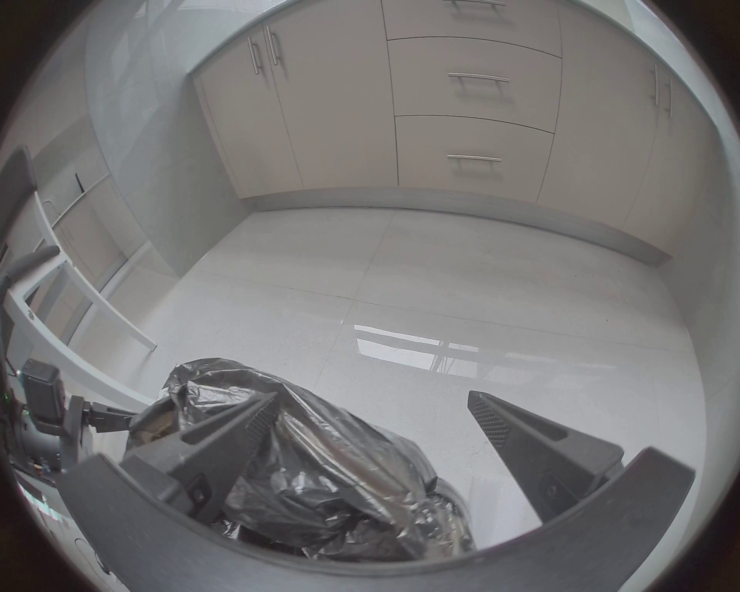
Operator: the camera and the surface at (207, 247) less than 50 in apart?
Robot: Yes
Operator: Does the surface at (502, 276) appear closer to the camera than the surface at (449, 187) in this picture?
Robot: Yes
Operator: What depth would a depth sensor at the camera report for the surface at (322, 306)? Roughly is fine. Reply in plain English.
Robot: It's about 18 in away.
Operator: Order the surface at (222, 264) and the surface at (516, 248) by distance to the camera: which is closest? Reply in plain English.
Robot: The surface at (516, 248) is nearer.
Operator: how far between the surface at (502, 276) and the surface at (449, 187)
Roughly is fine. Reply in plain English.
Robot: Estimated: 13 in.
